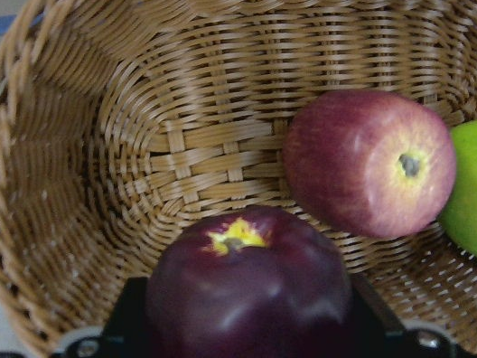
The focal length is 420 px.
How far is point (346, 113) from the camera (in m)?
0.193
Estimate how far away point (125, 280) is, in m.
0.232
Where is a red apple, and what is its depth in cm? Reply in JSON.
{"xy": [369, 161], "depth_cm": 18.3}
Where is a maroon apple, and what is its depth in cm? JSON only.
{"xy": [247, 287], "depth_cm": 12.6}
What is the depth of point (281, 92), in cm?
23.7
